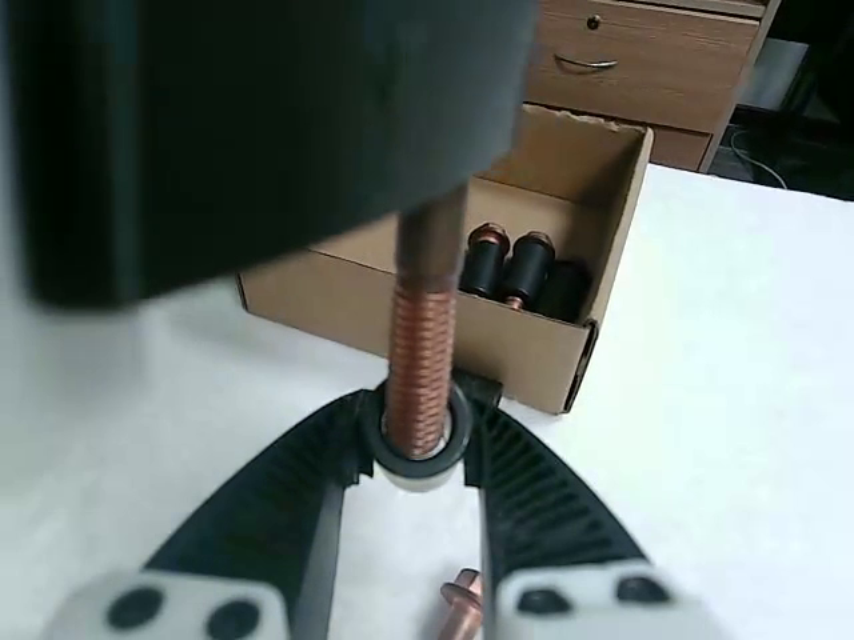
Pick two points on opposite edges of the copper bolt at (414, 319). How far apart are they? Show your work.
Physical span ≈ 1.1 cm
Opposite edges: (393, 318), (454, 323)
Apparent span = √((454 - 393)² + (323 - 318)²) = 61 px
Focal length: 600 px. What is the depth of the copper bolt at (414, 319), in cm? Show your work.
Depth = focal length · physical span / apparent span = 600 · 1.1 / 61 = 10.8 cm
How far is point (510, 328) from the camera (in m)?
0.26
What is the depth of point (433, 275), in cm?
10.5
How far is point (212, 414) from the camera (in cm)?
26.8
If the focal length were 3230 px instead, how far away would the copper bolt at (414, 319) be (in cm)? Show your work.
Depth = focal length · physical span / apparent span = 3230 · 1.1 / 61 = 58.2 cm
